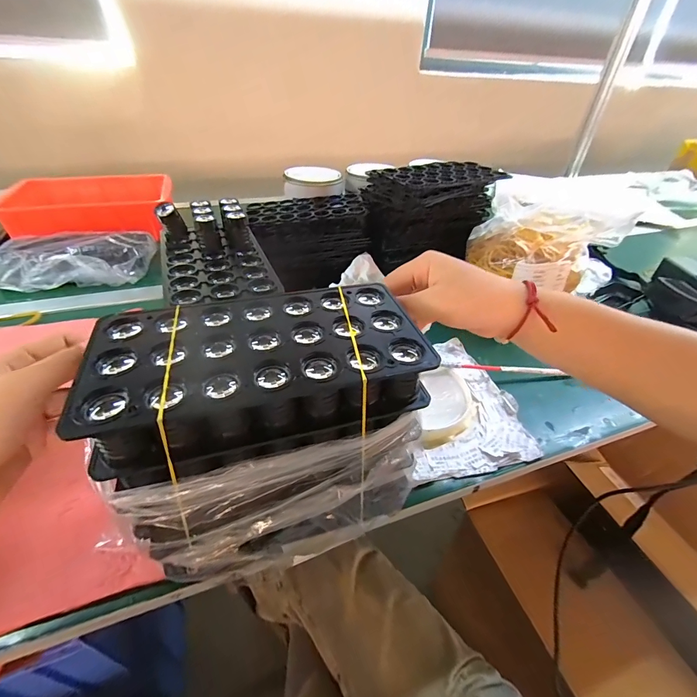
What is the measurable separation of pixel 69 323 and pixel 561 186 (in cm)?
143.0

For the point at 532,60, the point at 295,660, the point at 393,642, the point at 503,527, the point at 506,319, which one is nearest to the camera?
the point at 506,319

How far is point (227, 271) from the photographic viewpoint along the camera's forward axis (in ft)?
1.14

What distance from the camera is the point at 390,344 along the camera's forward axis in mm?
223

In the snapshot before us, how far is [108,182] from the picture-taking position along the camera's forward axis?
788 mm

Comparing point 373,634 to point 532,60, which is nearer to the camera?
point 373,634

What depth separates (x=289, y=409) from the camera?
0.672ft

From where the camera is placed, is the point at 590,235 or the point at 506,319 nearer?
the point at 506,319

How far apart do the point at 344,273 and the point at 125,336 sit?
401mm

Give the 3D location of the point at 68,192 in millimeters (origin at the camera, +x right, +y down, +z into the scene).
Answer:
(-595, -330, 755)

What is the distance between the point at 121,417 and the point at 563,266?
542 millimetres

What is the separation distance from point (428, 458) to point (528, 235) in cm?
36.2

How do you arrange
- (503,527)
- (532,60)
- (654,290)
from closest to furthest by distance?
(654,290)
(503,527)
(532,60)

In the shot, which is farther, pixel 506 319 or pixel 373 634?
pixel 373 634

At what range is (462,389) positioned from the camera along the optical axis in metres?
0.43

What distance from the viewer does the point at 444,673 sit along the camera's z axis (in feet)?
1.36

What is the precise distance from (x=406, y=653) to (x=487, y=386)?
334 mm

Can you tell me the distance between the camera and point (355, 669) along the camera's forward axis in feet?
1.43

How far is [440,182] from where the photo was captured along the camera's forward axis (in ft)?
1.68

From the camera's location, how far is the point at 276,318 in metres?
0.24

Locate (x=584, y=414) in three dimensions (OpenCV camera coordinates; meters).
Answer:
(0.279, 0.078, 0.422)

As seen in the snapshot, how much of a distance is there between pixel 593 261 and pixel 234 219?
63.5cm

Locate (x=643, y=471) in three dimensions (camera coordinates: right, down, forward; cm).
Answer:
(70.2, 29.3, 84.7)
